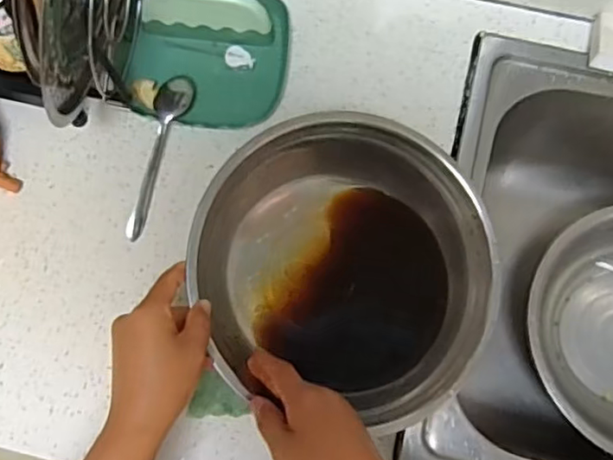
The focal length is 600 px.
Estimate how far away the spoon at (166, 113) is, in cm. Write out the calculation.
Edges: (187, 77), (126, 236)
True size across the view: about 16.5 cm
Size in the image = sqrt((187 - 126)^2 + (236 - 77)^2) = 170 px
Depth = focal length * true size / size in the image = 600 * 16.5 / 170 = 58.2 cm
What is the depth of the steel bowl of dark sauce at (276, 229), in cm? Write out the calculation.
Edges: (373, 114), (373, 432)
True size across the view: about 26.1 cm
Size in the image = 432 - 114 = 318 px
Depth = focal length * true size / size in the image = 600 * 26.1 / 318 = 49.2 cm
